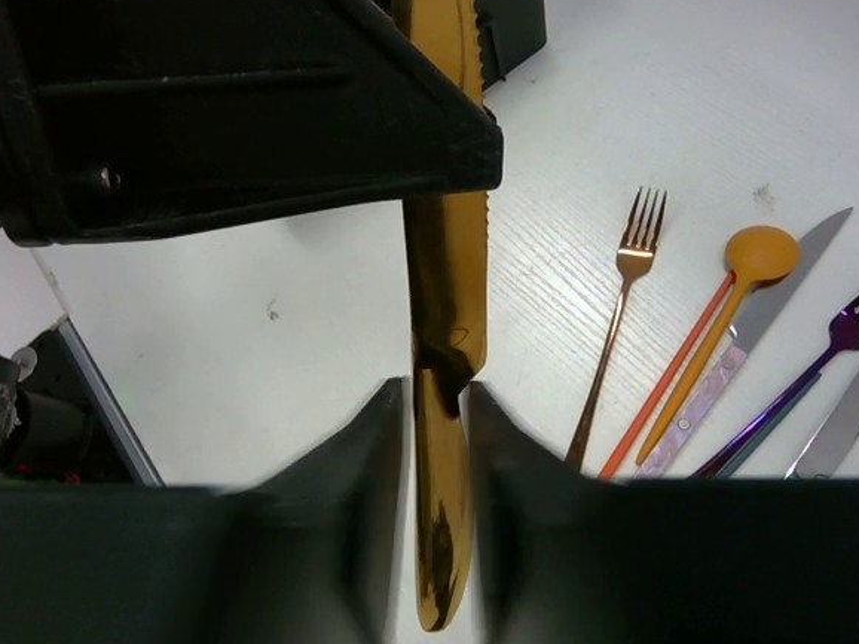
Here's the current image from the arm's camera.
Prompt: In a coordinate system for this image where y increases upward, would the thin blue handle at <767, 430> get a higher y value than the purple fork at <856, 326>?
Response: No.

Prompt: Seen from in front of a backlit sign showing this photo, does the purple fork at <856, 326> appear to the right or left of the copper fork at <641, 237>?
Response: Right.

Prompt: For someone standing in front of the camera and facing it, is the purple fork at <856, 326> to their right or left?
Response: Left.

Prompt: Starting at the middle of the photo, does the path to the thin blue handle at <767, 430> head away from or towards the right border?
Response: Towards.

